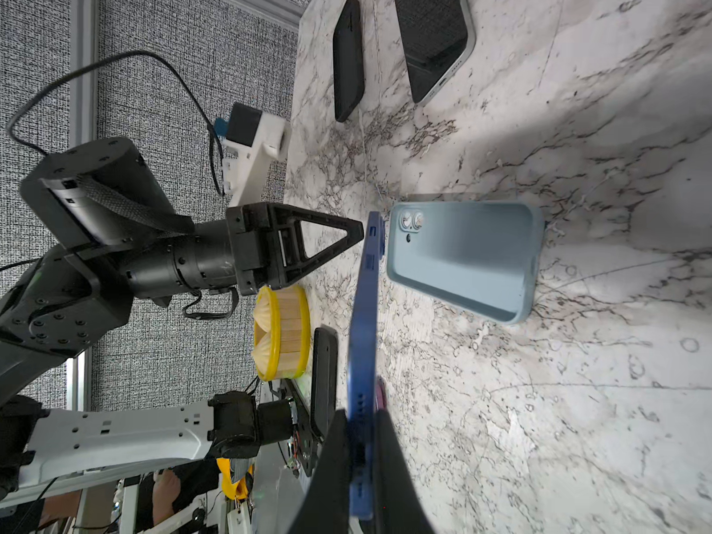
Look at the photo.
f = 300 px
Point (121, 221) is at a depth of 21.9 cm.
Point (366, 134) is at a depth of 37.3 cm.
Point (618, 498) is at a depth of 14.3 cm.
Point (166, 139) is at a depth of 66.0 cm.
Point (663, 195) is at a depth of 13.0 cm.
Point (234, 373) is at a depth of 82.3 cm.
